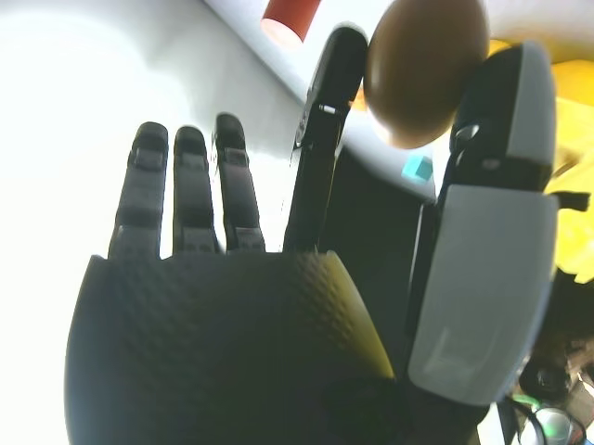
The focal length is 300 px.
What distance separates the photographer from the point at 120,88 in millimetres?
280

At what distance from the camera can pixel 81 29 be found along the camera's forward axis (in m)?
0.249

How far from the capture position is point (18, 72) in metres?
0.230

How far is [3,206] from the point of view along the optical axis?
24.8 cm

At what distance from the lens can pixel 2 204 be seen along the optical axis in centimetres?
24.7

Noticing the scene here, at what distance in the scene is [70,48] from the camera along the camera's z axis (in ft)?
0.812

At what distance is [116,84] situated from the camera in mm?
277
